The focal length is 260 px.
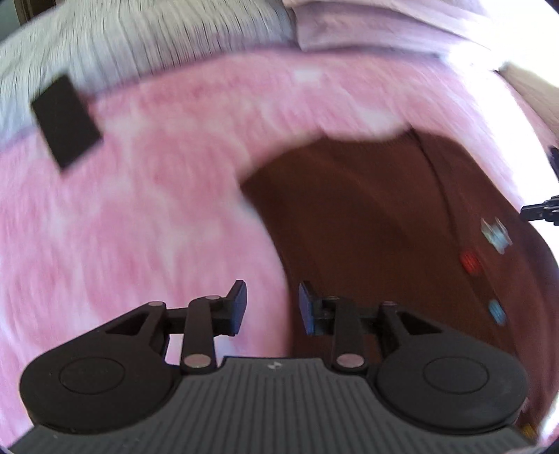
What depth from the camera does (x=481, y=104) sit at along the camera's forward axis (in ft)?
1.31

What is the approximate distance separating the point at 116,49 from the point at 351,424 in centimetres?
42.7

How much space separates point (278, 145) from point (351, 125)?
99mm

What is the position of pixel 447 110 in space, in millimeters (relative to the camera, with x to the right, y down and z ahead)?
(306, -209, 349)

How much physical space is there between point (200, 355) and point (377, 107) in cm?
35.6

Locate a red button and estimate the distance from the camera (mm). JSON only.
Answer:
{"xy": [469, 262], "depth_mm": 208}

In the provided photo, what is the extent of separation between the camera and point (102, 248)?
18.6cm

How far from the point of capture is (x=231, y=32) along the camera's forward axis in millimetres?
314

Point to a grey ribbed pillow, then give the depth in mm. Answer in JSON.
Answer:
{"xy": [139, 38], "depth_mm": 257}

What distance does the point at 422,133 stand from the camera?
0.29 metres

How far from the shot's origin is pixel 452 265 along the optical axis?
0.21 m

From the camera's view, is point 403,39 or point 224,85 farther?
point 403,39

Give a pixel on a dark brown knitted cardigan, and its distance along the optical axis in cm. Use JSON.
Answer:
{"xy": [367, 217], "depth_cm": 22.3}

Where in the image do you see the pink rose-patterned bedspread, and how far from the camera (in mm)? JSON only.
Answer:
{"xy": [157, 209], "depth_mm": 207}

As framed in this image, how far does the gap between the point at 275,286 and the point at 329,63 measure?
350mm

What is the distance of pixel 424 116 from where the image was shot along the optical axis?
12.74 inches

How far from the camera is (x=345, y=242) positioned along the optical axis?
21.2cm

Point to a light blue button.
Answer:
[496,311]

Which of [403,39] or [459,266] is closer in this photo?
[459,266]

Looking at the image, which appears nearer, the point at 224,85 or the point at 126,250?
the point at 126,250

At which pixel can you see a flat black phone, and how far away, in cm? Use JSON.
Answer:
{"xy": [64, 121], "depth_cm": 22.2}

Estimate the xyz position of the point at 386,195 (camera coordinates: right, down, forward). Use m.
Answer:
(0.111, -0.033, 0.238)

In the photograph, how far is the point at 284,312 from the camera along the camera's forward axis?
0.598ft
